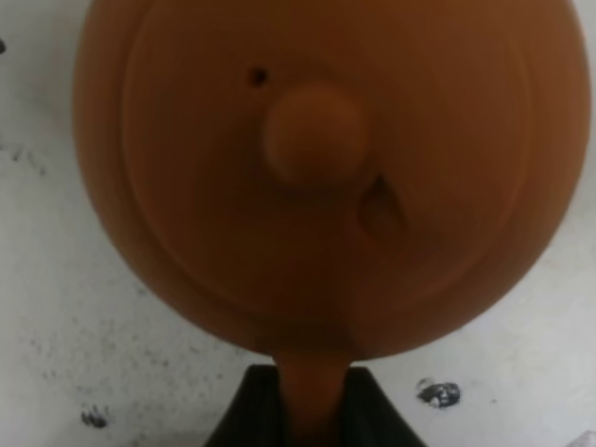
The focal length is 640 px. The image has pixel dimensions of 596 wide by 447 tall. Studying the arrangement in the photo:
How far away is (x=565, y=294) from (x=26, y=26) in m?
0.134

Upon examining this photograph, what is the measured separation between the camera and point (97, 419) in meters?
0.163

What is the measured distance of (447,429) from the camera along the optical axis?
155 millimetres

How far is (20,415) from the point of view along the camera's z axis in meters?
0.165

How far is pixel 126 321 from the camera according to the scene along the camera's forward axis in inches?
6.16

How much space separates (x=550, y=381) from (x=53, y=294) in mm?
119

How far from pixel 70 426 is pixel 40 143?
0.235 ft

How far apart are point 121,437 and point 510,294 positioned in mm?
102

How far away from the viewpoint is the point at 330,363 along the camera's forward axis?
10.6 centimetres

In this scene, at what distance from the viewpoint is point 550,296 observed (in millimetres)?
146

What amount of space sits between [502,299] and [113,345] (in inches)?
3.67

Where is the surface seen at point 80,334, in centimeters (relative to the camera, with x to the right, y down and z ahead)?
(-5.3, 2.7, 15.8)

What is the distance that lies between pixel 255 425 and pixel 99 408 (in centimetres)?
8.1

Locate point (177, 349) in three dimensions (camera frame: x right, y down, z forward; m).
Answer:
(-0.029, 0.031, 0.157)

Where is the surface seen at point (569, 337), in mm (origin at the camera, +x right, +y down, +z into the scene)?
(62, 26, 148)

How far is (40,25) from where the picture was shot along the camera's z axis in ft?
0.469

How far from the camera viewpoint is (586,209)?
0.465 feet

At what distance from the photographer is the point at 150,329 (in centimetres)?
15.6
